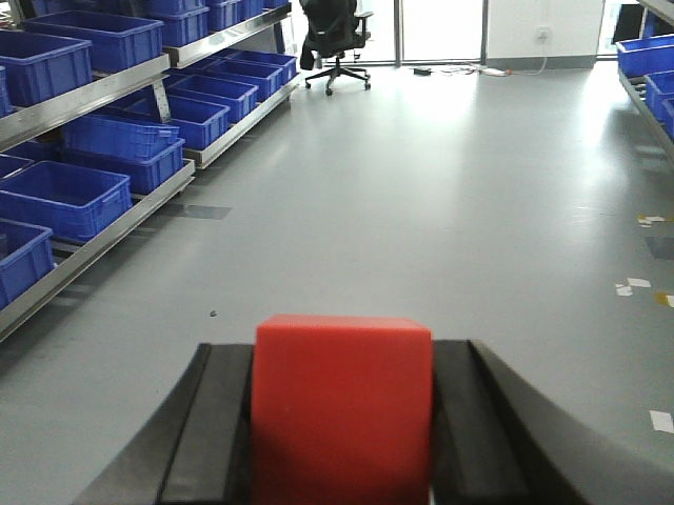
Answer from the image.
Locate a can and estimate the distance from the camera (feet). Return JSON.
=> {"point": null, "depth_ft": null}
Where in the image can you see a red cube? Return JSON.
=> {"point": [343, 404]}
